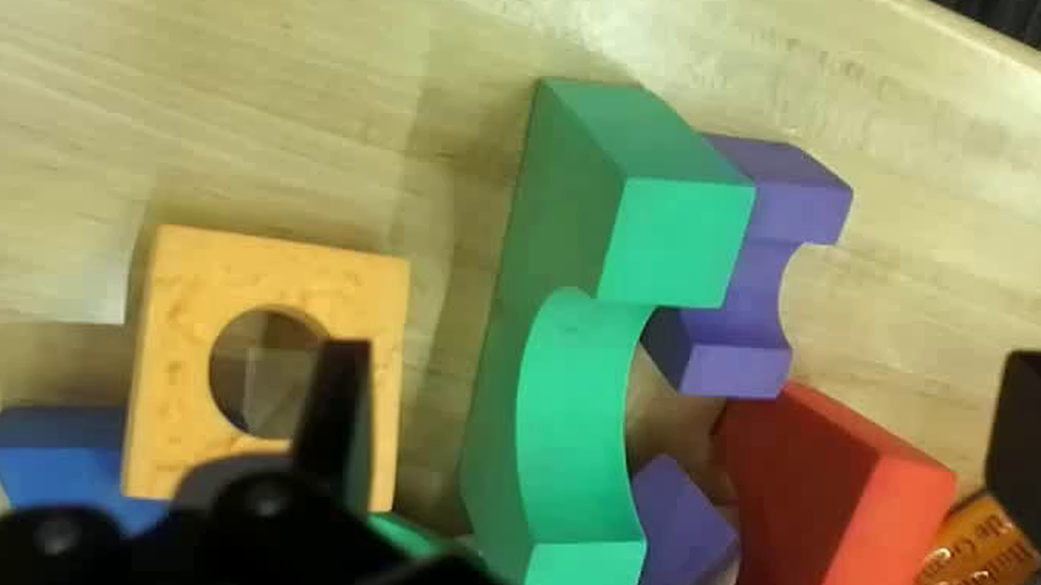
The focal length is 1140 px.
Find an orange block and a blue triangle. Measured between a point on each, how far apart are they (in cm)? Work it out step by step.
Orange block: pixel (846, 496), depth ≈ 36.0 cm
Blue triangle: pixel (54, 444), depth ≈ 32.8 cm
Difference in the image plane ≈ 24.0 cm
Depth difference = 36.0 - 32.8 = 3.2 cm
Distance = √(difference in the image plane² + depth difference²) = √(24.0² + 3.2²) = 24.2 cm
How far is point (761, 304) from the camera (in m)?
0.370
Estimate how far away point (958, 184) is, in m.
0.406
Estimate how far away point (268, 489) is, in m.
0.113
